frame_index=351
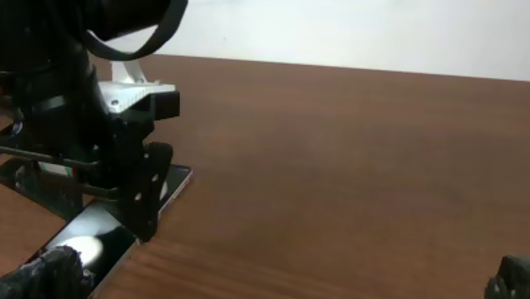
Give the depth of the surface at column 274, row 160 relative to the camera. 0.442 metres
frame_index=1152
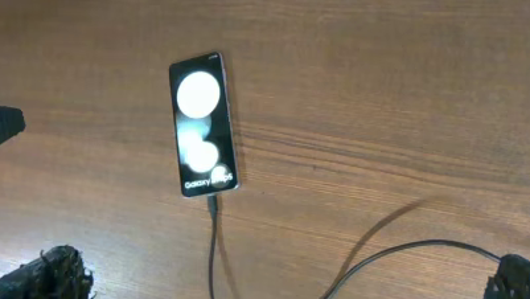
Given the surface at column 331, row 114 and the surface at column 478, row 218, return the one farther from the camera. the surface at column 331, row 114
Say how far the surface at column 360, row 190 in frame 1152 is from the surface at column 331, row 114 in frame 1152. 0.088 metres
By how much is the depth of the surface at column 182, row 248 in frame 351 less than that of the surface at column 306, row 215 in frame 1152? 0.109 metres
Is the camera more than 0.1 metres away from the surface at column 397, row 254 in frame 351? yep
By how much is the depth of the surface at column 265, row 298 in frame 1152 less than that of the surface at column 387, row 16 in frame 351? 0.101 metres
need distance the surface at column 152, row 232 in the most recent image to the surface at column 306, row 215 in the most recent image 0.185 metres
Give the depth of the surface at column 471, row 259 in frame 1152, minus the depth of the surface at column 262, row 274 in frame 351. 0.080 metres
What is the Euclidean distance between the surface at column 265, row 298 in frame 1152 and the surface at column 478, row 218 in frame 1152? 0.229 metres
